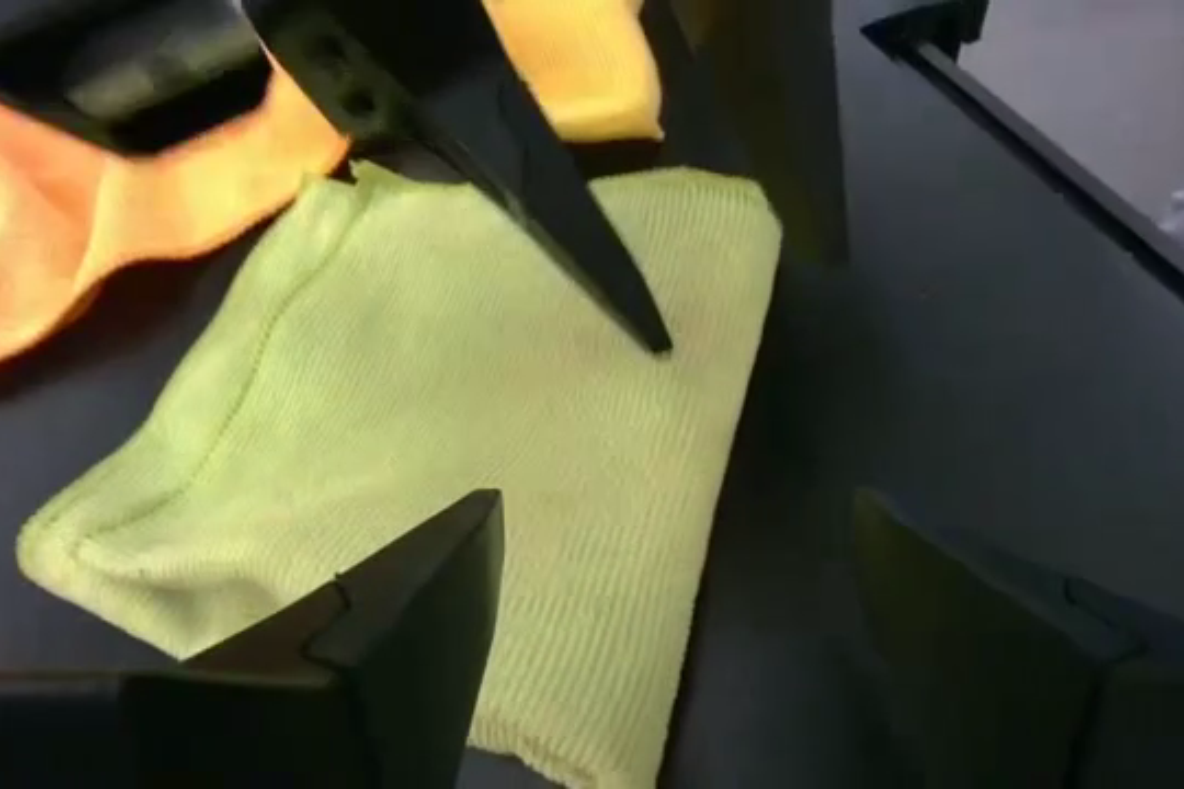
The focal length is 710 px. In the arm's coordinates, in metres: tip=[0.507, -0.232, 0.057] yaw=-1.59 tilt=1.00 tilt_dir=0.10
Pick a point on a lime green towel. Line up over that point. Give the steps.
Lime green towel: pixel (406, 373)
Where the gripper would land: (708, 631)
Offset right in the image ≈ -0.075 m
Offset up in the image ≈ 0.071 m
Image right, in the arm's axes = (cos(yaw), sin(yaw)) = (cos(-1.59), sin(-1.59)) = (-0.019, -1.000)
Image up, in the arm's axes = (-sin(yaw), cos(yaw)) = (1.000, -0.019)
Move = offset right · image right + offset up · image up = -0.075 · (-0.019, -1.000) + 0.071 · (1.000, -0.019) = (0.072, 0.074) m
Target = tip + move = (0.507, -0.232) + (0.072, 0.074) = (0.579, -0.158) m
Length of the move = √(0.072² + 0.074²) = 0.103 m
Lined up before the move (within 0.02 m)? 0.103 ≥ 0.02, so no
